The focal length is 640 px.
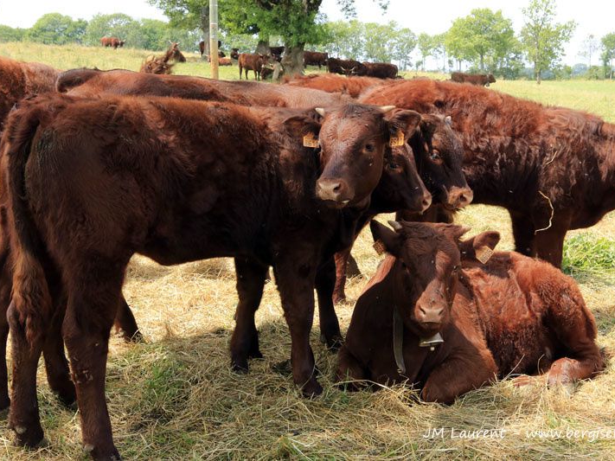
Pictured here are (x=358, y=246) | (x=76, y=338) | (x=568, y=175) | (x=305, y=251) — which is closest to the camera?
(x=76, y=338)

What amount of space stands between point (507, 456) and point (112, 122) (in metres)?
2.95

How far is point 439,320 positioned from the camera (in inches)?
157

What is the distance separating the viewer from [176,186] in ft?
12.4

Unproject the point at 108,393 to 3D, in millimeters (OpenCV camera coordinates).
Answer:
(-1335, 1091, 4322)

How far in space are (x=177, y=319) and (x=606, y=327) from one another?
399cm

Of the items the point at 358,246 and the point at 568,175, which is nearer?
the point at 568,175

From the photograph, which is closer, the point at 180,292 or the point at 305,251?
the point at 305,251

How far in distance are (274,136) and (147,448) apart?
2.13 meters

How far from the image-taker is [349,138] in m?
4.28

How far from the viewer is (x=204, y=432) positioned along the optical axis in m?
3.88

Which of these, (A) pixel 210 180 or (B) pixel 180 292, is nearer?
(A) pixel 210 180

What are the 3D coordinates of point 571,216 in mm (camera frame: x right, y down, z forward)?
(2731, -143, 6565)

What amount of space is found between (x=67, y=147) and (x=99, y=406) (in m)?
1.41

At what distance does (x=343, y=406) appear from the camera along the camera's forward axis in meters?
4.25

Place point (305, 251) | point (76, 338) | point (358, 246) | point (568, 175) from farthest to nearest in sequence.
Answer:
1. point (358, 246)
2. point (568, 175)
3. point (305, 251)
4. point (76, 338)

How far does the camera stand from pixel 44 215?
11.2 feet

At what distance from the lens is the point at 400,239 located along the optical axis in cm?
448

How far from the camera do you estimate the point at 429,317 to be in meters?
3.97

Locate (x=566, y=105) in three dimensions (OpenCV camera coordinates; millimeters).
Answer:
(11581, -5617, 28403)

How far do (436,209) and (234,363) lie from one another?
2954 mm

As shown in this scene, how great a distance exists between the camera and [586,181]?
21.6ft

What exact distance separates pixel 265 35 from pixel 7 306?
2847 centimetres
